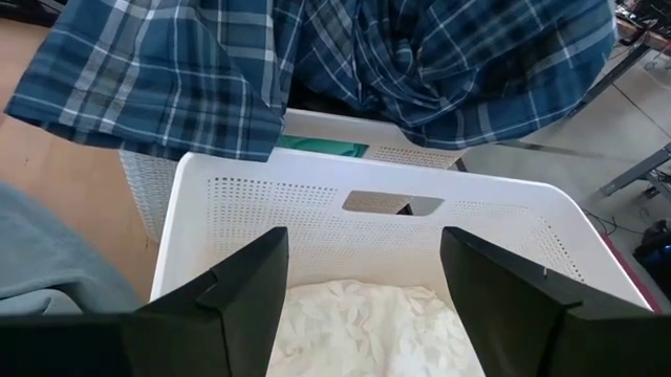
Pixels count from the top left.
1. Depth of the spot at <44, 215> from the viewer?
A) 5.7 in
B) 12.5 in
B) 12.5 in
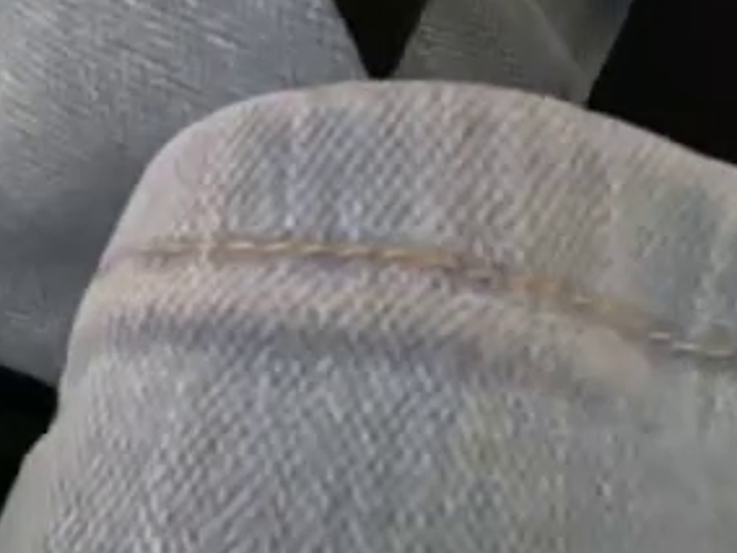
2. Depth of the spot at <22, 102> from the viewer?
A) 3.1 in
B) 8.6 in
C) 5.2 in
A) 3.1 in
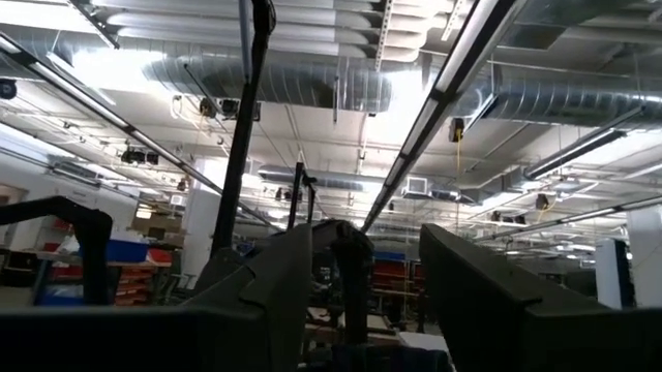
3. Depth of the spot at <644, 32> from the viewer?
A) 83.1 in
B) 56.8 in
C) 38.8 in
A) 83.1 in
